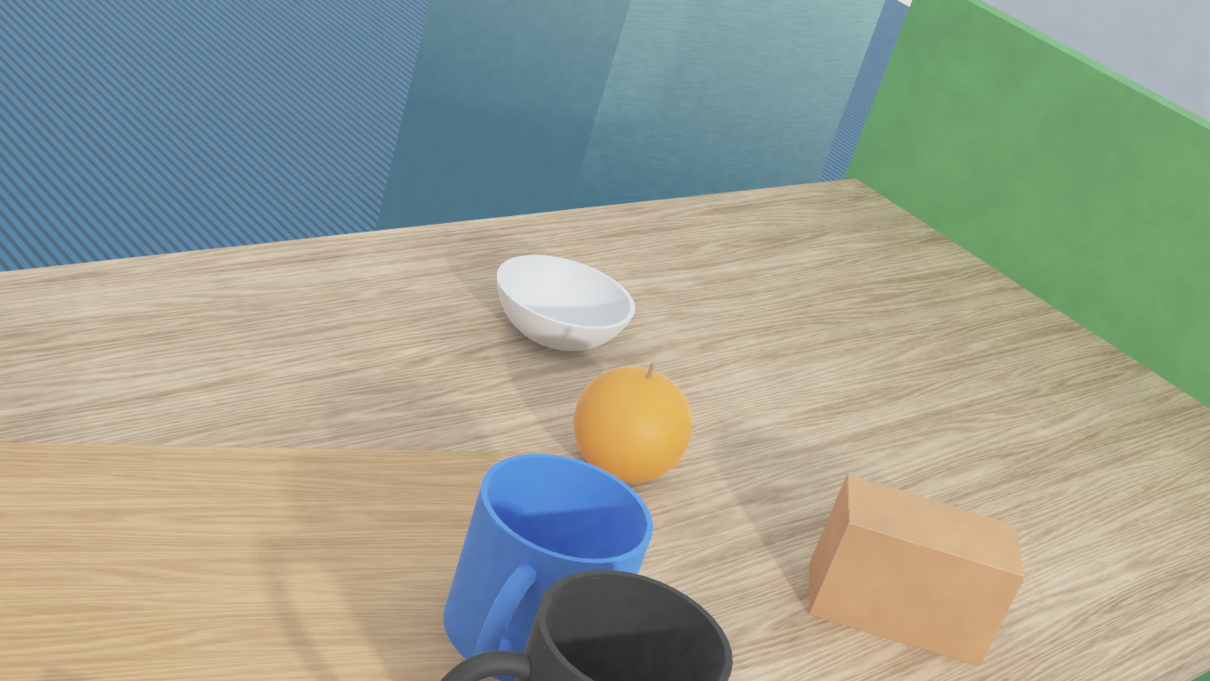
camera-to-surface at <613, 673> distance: 72.6 centimeters
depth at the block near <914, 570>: 88.0 centimeters
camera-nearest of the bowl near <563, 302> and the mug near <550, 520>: the mug
